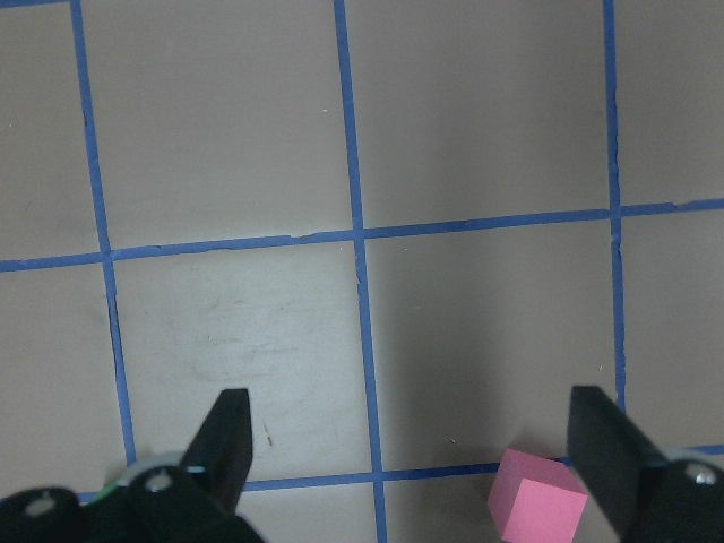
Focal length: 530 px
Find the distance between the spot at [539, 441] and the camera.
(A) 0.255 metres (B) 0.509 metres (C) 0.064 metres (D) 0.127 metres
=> B
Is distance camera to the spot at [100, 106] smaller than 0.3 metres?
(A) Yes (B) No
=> B
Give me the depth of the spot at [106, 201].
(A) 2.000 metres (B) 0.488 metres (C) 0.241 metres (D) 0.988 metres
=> B
